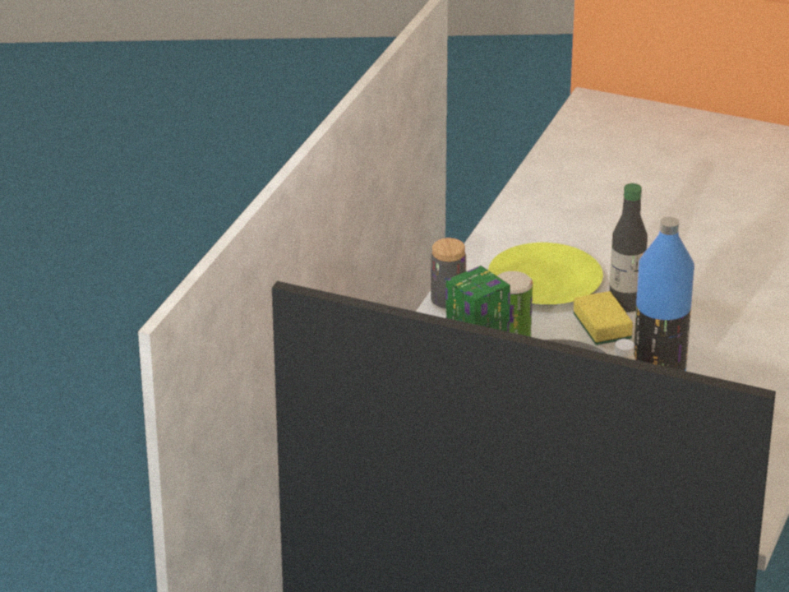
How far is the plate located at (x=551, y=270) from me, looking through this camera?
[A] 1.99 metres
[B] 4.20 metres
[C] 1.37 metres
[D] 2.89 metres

[B] 4.20 metres

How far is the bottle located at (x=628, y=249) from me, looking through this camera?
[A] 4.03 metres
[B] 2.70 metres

[A] 4.03 metres

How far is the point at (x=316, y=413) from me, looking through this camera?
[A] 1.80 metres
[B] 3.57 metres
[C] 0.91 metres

[B] 3.57 metres

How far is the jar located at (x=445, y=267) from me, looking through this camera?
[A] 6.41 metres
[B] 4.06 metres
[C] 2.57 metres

[B] 4.06 metres

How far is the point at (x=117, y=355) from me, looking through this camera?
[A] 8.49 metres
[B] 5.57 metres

[B] 5.57 metres

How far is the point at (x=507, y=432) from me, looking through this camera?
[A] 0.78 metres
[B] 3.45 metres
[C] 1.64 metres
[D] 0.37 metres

[B] 3.45 metres

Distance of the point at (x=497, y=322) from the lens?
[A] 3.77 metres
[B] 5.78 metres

[A] 3.77 metres

